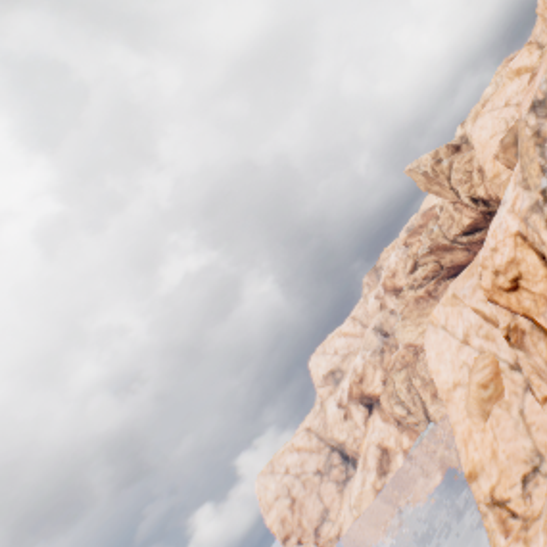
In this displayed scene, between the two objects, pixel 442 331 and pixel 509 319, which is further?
pixel 442 331

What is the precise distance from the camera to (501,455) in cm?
5322

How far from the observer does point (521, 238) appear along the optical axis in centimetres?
3084

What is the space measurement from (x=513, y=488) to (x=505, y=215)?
30.5 metres

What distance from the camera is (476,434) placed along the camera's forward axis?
55314 mm

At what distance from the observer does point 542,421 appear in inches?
1900

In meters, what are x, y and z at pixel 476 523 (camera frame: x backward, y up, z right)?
(-75.90, -28.84, 24.97)

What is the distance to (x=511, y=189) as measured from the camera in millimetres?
32143

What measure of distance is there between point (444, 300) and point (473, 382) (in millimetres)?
8107

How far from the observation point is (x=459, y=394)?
56815 millimetres

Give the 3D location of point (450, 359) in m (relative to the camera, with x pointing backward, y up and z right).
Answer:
(-57.14, -7.82, 16.84)

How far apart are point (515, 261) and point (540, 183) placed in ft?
18.2

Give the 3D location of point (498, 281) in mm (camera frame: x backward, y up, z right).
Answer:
(-33823, -496, 12983)

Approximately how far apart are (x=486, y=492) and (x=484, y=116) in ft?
112

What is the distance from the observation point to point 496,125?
5407 centimetres

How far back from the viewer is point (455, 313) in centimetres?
5586

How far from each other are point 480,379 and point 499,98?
2640 cm

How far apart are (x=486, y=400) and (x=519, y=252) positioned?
997 inches

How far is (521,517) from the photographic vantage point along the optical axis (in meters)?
52.0
